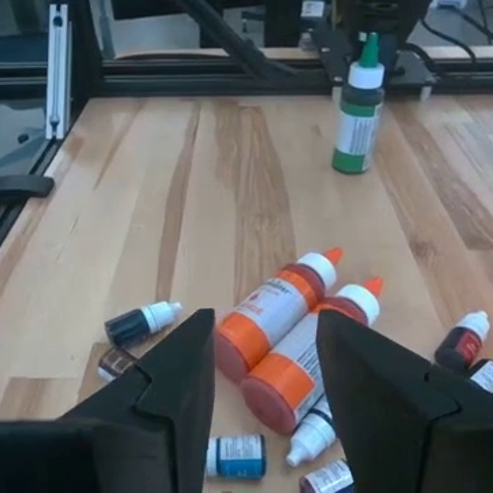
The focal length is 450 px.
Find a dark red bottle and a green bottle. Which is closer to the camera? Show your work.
Dark red bottle: at (456, 355), depth ≈ 24.8 cm
Green bottle: at (362, 91), depth ≈ 37.3 cm
Comparison: 24.8 < 37.3
Answer: dark red bottle
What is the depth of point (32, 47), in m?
1.75
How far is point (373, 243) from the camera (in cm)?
34.6
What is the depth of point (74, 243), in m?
0.35
